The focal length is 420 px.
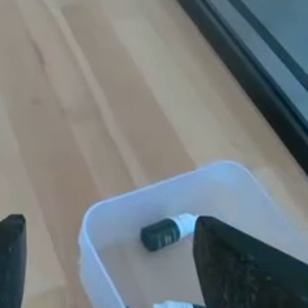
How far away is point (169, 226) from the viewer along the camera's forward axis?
314 millimetres

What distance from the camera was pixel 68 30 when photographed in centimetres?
44.0

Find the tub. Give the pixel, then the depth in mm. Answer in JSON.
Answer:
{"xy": [170, 278], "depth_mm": 306}

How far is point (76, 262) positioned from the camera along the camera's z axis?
11.43 inches

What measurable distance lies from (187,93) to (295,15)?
2.228 m

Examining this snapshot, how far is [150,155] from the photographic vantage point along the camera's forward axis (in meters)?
0.370

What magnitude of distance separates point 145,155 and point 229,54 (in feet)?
0.566

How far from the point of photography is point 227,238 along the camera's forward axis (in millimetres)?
95

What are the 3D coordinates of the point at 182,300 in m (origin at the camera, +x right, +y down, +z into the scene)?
(0.019, 0.103, 0.299)

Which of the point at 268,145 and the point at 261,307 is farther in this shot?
the point at 268,145

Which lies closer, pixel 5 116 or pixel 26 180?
pixel 26 180

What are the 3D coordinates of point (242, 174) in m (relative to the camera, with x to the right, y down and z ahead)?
(0.058, 0.014, 0.304)

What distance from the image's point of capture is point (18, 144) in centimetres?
33.4

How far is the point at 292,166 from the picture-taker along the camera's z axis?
41.3cm

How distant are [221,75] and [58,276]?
0.284 meters

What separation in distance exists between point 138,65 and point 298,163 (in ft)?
0.583

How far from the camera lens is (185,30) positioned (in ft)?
1.635

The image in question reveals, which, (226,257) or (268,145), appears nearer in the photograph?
(226,257)
